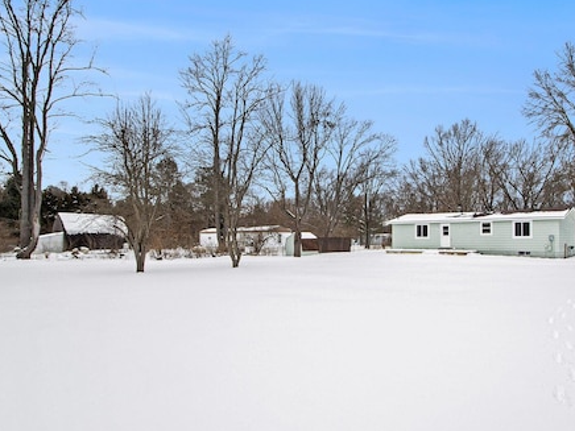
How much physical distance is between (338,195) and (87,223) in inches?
658

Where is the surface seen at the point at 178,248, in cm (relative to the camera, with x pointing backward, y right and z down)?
(-2625, -653, 203)

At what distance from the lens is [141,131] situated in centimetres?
1665

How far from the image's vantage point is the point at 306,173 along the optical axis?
2789 centimetres

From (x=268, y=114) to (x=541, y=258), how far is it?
1729cm

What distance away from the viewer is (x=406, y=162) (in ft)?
141

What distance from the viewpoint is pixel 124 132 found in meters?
15.7

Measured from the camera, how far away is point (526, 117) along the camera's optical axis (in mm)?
27354

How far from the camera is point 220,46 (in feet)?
72.4

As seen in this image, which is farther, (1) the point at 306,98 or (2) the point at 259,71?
(1) the point at 306,98

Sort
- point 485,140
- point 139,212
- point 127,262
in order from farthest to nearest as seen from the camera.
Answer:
point 485,140, point 127,262, point 139,212

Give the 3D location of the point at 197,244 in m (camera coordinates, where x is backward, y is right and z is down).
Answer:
(-28.94, -5.99, 1.98)

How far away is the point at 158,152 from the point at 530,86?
24.4 metres

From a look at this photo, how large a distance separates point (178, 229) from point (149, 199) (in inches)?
559

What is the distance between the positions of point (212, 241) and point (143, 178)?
65.2ft

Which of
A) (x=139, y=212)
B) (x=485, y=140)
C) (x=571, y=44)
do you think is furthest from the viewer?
(x=485, y=140)

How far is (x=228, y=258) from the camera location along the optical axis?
71.0 feet

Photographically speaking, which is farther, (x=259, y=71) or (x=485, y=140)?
(x=485, y=140)

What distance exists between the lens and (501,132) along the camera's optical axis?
124 feet

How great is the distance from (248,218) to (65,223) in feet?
40.1

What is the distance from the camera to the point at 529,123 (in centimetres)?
2731

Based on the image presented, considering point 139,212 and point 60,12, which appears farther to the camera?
point 60,12

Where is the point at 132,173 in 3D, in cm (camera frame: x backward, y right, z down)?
(-1520, -530, -143)
